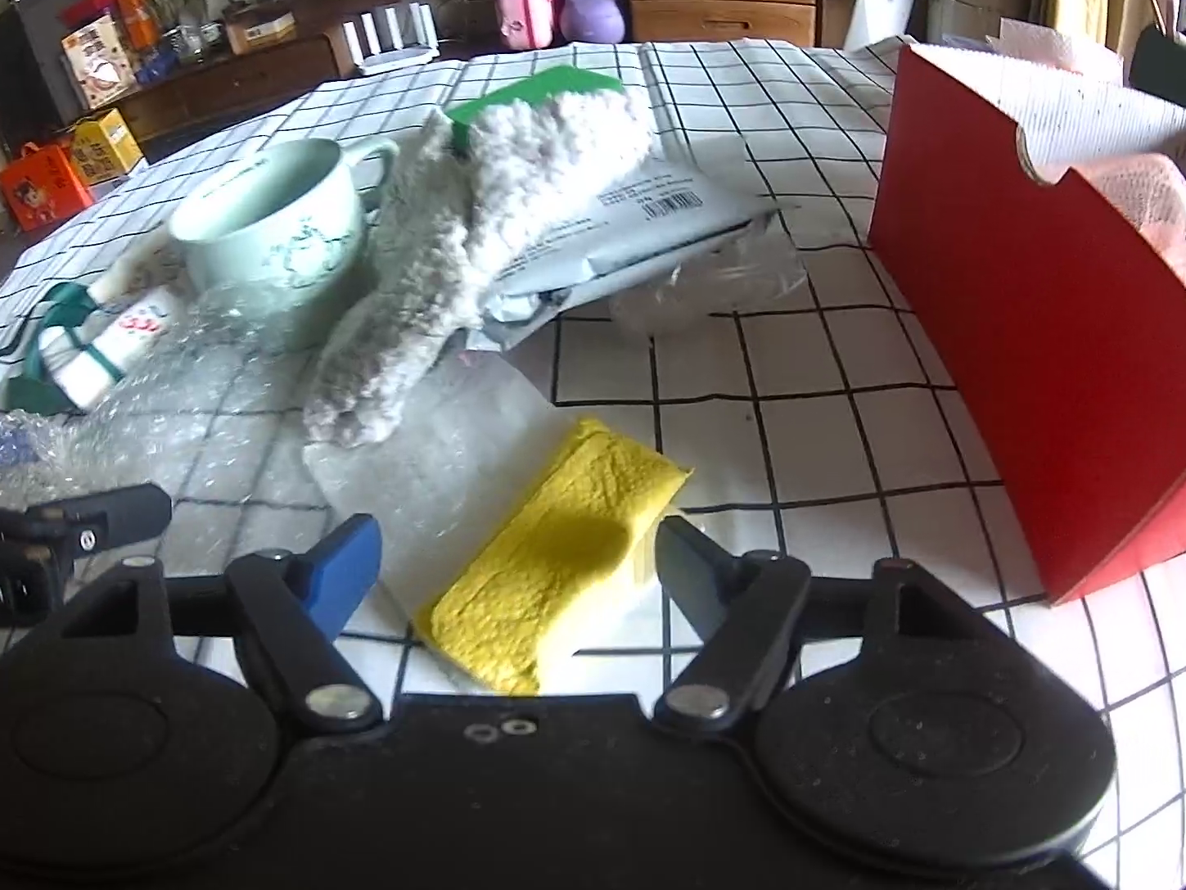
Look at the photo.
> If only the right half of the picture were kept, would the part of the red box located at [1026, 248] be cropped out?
no
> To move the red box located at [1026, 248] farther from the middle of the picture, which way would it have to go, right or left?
right
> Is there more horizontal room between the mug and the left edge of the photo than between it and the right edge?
no
